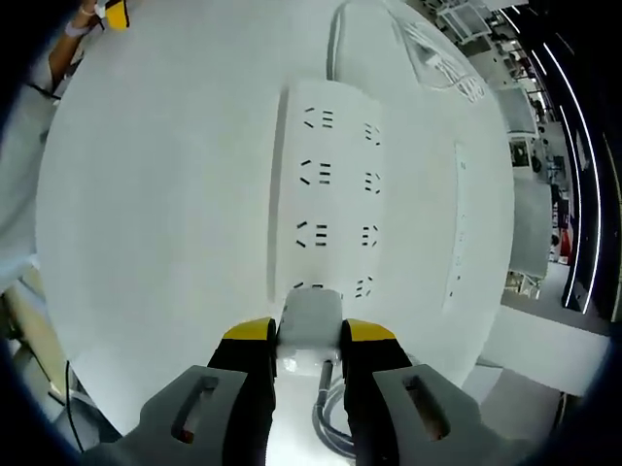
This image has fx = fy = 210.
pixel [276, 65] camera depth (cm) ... 15.0
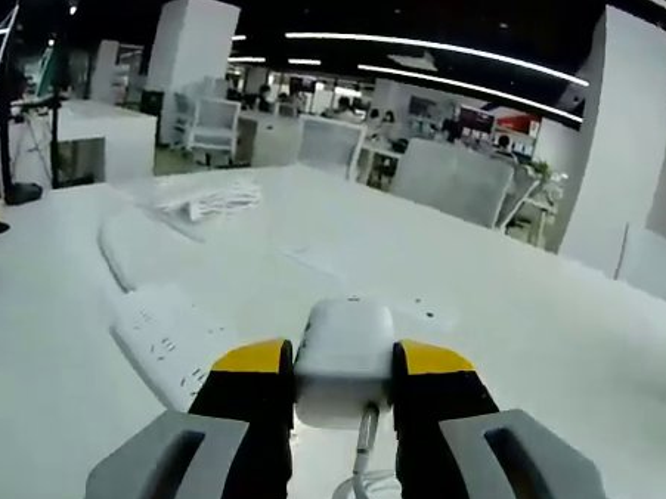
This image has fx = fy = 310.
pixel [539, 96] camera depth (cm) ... 342.3
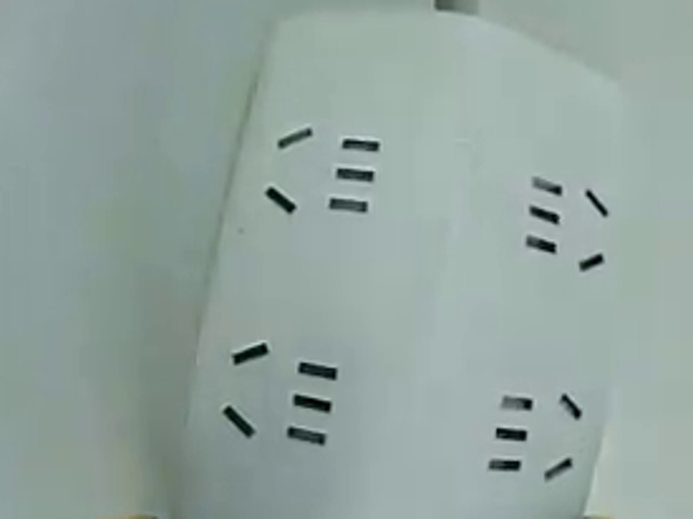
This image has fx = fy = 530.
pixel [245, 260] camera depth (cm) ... 10.3
